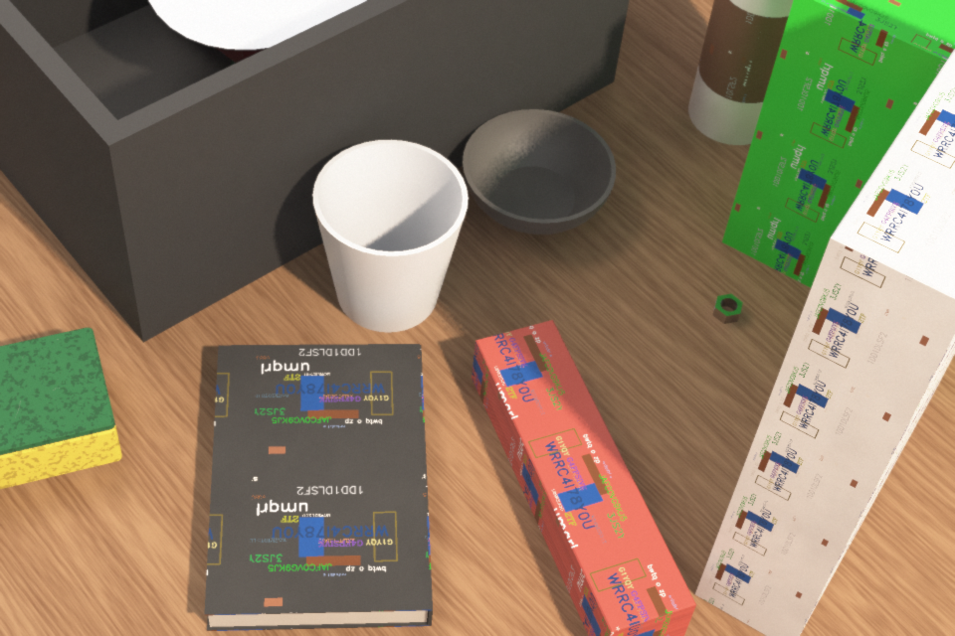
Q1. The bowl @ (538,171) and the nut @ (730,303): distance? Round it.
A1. Roughly 6 inches

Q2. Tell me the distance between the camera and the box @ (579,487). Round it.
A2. Roughly 33 inches

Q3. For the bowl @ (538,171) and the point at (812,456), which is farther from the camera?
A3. The bowl @ (538,171)

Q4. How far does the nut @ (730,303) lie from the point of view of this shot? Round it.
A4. Roughly 39 inches

